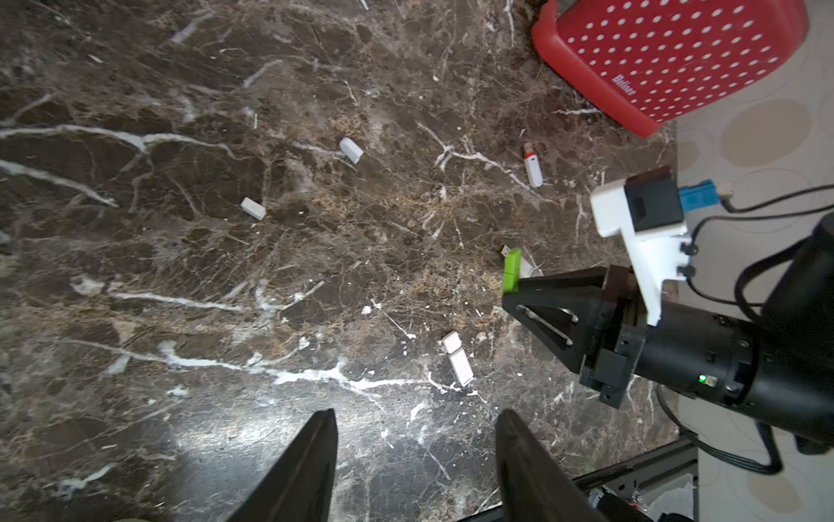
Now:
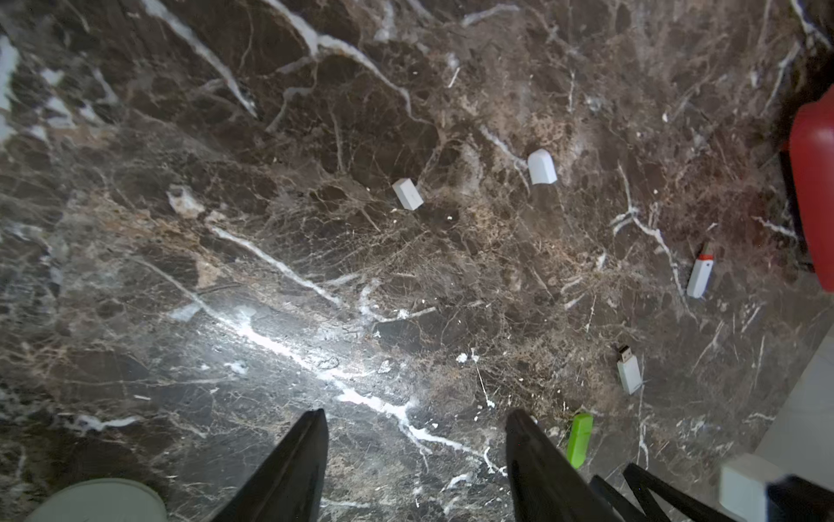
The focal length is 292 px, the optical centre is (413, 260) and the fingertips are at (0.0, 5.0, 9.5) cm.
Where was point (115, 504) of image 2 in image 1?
out of view
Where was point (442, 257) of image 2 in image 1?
[310, 242]
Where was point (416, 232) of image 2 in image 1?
[279, 233]
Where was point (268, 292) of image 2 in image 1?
[180, 324]
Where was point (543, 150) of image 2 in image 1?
[345, 138]
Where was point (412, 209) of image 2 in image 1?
[264, 217]
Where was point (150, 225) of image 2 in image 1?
[66, 312]
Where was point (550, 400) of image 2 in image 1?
[463, 313]
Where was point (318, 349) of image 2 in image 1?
[240, 351]
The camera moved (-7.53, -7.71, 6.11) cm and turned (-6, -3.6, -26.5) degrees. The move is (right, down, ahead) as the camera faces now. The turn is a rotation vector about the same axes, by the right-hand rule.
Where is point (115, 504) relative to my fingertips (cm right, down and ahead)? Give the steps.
In image 1: out of view, so can't triangulate
Depth ≈ 15.7 cm
Right of the camera ≈ -16.1 cm
Down from the camera ≈ 12.3 cm
From the fingertips = (right, down, depth) - fingertips = (-16.1, 12.3, 15.7) - (0.0, 5.0, 9.5) = (-16.1, 7.3, 6.2) cm
If I closed now, would that point be between the fingertips? no
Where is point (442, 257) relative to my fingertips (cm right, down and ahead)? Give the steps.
In image 1: (310, 242)
Lens distortion: small
With the camera's turn undone = (310, 242) rotated by (6, 3.6, 26.5) degrees = (353, 172)
Disparity in x = 353 - 442 = -89 px
Pixels from centre = 353 - 413 = -60 px
Depth = (focal length · move right - pixels from centre · move ahead) / disparity = (292 · (-7.53) - (-60) · 6.11) / (-89) = (-2198.76 - (-366.6)) / (-89) = -1832.16 / (-89) = 20.6 cm
Right of the camera = (x - centre x) · depth / focal length = (442 - 413) · 20.6 / 292 = 2.0 cm
Down from the camera = (y - centre y) · depth / focal length = (257 - 260) · 20.6 / 292 = -0.2 cm
From the fingertips = (right, down, depth) - fingertips = (2.0, -0.2, 20.6) - (0.0, 5.0, 9.5) = (2.0, -5.2, 11.1) cm
If I closed now, would that point be between the fingertips? no
